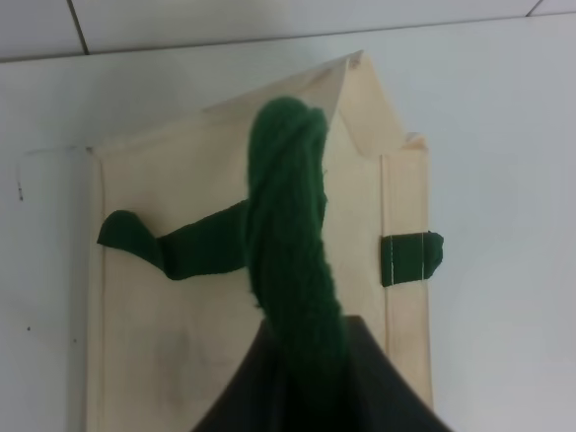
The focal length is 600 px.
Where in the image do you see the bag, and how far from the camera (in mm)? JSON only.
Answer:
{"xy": [172, 329], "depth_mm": 449}

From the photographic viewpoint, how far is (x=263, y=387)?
0.303 feet

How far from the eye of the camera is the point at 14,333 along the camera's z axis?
0.444 m

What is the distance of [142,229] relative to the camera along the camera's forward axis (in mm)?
456

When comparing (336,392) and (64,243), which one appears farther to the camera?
(64,243)

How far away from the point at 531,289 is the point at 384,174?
15.9 centimetres

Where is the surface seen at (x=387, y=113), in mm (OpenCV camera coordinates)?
(84, -86, 506)

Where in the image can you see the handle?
(288,241)

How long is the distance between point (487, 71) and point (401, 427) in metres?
0.519

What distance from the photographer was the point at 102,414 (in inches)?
17.21

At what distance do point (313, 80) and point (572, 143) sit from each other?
246 mm

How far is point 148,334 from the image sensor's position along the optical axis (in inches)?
17.70

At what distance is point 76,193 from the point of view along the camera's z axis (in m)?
0.472

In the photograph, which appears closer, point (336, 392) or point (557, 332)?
point (336, 392)

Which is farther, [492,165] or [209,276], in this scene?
[492,165]

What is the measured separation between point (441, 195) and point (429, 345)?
127 mm

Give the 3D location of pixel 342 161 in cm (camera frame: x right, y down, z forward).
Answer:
(4.4, -4.4, 48.4)

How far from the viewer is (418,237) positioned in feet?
1.616

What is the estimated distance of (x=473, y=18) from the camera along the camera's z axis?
1.811 ft
